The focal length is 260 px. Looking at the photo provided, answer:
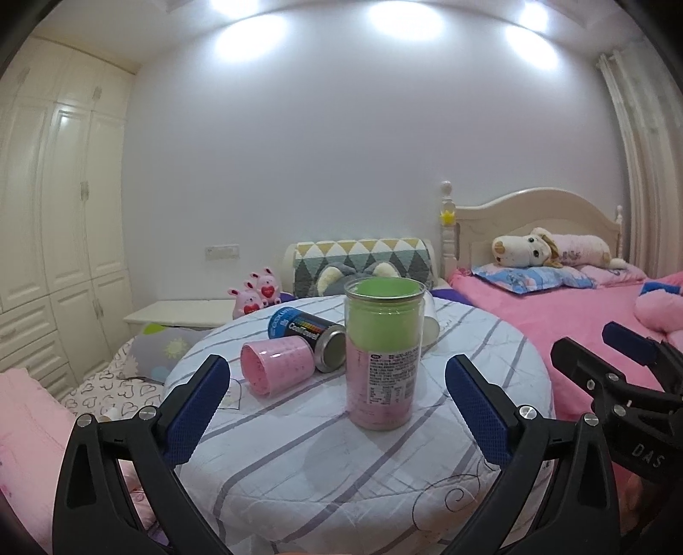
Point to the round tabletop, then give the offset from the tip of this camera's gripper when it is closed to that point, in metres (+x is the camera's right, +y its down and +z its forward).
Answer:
(342,478), offset (0.005, 0.115, 0.027)

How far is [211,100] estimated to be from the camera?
4.065 ft

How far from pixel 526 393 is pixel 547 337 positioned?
54.6 cm

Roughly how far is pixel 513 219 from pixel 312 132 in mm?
1218

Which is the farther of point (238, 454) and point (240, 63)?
point (240, 63)

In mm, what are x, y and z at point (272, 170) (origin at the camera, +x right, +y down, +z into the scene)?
(-350, -606, 1332)

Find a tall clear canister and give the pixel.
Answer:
[382,352]

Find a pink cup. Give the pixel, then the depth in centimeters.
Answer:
(278, 363), 26.1 centimeters

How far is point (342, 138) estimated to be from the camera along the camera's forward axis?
1256 mm

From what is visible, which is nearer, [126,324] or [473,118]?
[473,118]

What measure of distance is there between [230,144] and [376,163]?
0.849m

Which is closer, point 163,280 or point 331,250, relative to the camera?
point 331,250

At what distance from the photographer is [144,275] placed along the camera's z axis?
1.579m

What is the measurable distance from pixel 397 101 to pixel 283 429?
151.7 cm

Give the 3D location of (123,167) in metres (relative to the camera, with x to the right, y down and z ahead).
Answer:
(-1.639, -0.868, 1.386)

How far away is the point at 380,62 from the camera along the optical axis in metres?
1.110

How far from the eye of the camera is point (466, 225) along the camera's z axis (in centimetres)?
127.1

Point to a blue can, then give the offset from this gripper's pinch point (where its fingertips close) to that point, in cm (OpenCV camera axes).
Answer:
(314, 342), offset (-2.5, 3.8, 17.4)

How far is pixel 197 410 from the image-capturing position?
0.073m

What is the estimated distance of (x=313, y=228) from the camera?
1.394 meters

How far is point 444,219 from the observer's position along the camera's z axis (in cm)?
125.5
